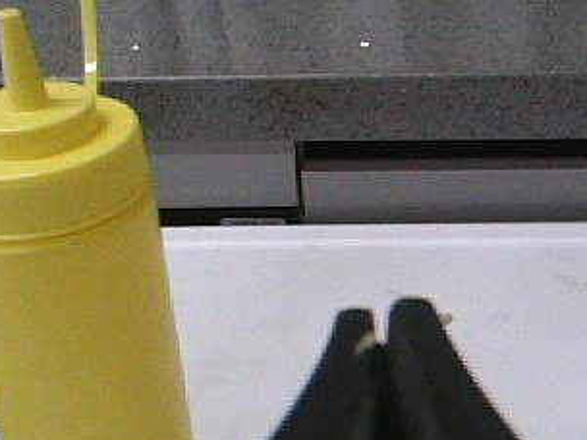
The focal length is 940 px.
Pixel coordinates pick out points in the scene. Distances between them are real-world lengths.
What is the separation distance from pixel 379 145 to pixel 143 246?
10.49 inches

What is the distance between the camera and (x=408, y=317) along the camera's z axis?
4.35 inches

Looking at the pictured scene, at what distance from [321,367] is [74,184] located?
0.184 meters

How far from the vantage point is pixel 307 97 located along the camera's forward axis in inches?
19.67

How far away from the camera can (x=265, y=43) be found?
1.789 ft

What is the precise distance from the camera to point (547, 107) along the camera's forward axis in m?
0.480

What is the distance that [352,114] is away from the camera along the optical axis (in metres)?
0.501

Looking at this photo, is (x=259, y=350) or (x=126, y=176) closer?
(x=126, y=176)

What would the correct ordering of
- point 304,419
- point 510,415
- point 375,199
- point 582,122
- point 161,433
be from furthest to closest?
point 375,199, point 582,122, point 510,415, point 161,433, point 304,419

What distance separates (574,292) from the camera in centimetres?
46.1

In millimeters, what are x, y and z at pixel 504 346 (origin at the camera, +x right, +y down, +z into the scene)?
(96, 58, 431)

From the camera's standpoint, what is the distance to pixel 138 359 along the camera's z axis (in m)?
0.304

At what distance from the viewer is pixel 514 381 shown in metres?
0.412

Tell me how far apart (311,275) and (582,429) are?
0.552 ft

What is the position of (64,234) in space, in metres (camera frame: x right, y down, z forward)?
(-0.063, 0.003, 0.274)

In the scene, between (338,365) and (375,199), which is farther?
(375,199)

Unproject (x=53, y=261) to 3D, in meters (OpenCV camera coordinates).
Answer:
(-0.066, 0.011, 0.277)

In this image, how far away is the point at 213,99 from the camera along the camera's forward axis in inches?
20.03

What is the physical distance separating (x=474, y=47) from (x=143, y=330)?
0.942 feet

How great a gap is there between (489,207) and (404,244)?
0.057 meters

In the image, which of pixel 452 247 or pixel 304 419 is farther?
pixel 452 247

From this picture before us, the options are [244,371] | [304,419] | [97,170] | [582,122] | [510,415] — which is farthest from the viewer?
[582,122]

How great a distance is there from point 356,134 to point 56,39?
0.643 feet
